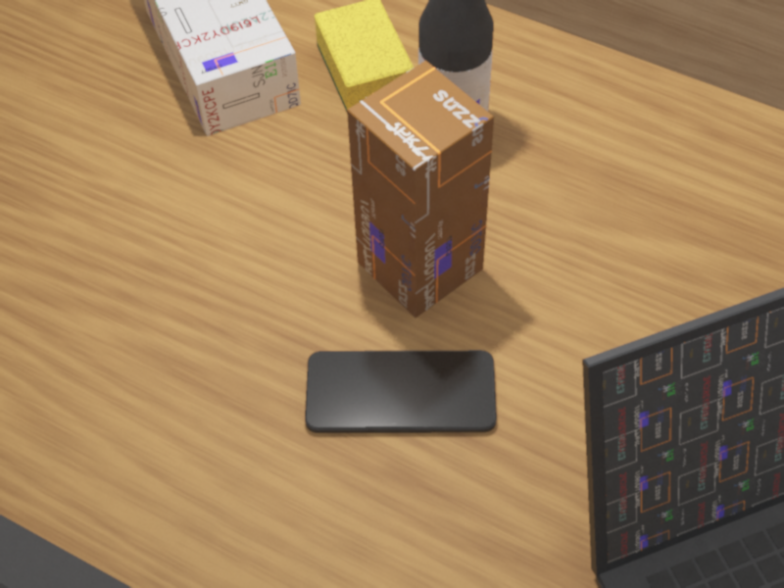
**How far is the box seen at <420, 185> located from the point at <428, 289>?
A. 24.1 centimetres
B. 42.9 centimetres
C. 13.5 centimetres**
C.

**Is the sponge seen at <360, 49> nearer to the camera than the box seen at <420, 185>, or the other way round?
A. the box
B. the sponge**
A.

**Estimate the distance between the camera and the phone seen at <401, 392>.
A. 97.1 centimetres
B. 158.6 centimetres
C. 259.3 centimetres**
A.

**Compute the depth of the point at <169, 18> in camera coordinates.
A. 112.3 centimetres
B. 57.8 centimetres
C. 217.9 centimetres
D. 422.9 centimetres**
A.

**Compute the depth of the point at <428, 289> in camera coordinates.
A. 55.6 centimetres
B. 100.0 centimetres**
B.

